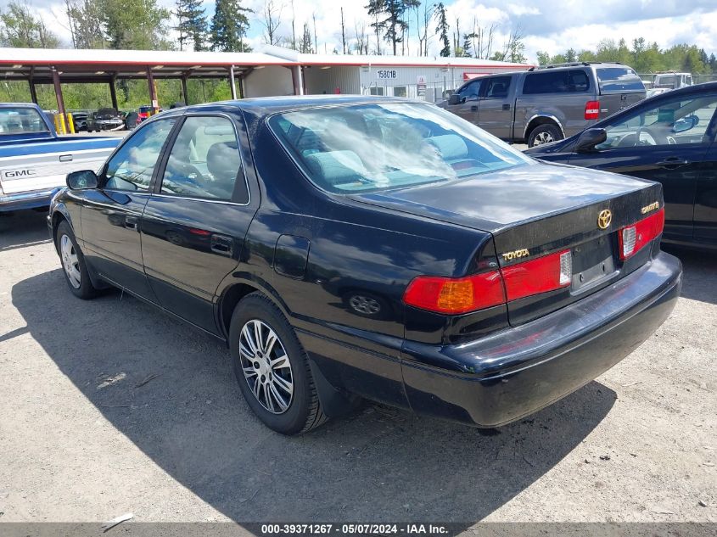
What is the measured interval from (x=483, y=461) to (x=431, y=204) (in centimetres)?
126

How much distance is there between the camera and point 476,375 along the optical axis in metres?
2.26

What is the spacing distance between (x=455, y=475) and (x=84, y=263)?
3.91 m

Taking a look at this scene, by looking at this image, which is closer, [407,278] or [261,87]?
[407,278]

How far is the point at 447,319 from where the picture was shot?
2299mm

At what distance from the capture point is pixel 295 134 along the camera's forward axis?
3.19 meters

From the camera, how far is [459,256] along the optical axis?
2277mm

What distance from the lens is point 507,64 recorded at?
4625 centimetres

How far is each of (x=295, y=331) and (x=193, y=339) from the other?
1.99 m

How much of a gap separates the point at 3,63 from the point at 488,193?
28.7 metres

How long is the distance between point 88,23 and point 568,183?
75.4 meters

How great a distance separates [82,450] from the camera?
10.5ft

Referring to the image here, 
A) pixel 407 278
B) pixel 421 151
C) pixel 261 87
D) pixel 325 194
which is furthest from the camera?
pixel 261 87

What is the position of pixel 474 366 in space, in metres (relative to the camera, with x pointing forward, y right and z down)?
(2.26, 0.44, 0.37)

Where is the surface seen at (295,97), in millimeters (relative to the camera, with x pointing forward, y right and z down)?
(3926, -409, -1115)

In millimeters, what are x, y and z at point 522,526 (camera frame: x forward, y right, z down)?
(2438, 662, 1042)

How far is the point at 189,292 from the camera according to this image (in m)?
3.65

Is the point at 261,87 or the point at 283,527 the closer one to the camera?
the point at 283,527

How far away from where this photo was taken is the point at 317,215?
2.76 metres

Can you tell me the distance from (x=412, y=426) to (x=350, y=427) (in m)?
0.33

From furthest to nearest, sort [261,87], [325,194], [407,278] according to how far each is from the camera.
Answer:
[261,87] → [325,194] → [407,278]

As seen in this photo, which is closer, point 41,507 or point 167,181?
point 41,507

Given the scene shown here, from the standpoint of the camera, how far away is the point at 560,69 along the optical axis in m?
12.4
